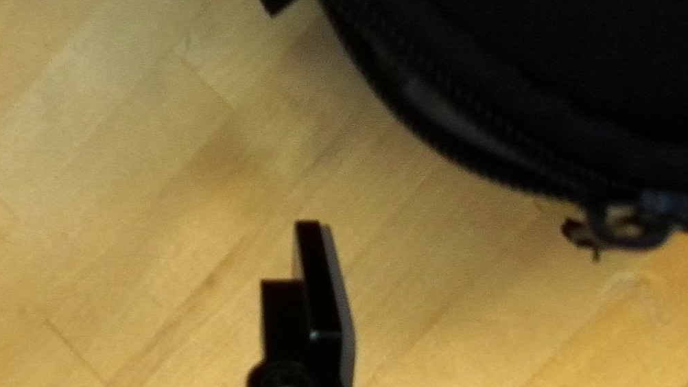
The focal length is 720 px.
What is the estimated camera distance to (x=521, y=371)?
0.689ft

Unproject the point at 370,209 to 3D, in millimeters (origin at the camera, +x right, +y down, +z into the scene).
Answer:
(7, 5, 214)

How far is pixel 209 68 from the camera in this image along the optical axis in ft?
0.717

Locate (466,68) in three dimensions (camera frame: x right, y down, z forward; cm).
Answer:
(1.9, -2.0, 12.2)

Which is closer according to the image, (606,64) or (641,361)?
(606,64)

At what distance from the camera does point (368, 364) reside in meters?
0.212

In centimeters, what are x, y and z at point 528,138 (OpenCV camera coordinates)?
(2.9, -0.9, 12.3)

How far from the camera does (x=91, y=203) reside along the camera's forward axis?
21.9 cm

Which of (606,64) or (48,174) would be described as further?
(48,174)

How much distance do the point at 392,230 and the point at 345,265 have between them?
1.7cm

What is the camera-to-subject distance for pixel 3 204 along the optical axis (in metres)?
0.221

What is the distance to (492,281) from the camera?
0.211 m

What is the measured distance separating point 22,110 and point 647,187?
0.183m

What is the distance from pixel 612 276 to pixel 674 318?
19 millimetres

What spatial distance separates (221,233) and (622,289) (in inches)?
4.46

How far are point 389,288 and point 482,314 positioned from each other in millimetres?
27

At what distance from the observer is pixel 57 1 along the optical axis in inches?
8.75

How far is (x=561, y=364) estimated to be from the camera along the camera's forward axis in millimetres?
210

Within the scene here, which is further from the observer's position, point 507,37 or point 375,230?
point 375,230

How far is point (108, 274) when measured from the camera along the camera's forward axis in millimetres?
218

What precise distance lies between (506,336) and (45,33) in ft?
0.553
